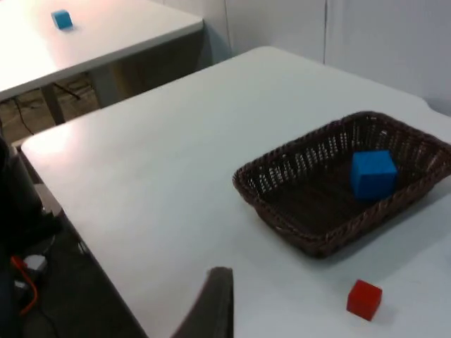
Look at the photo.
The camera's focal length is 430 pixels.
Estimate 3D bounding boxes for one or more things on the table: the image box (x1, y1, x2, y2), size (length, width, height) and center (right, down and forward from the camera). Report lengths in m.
red cube: [347, 280, 383, 321], [0.032, 0.029, 0.030], [0.159, 0.154, 0.492] m

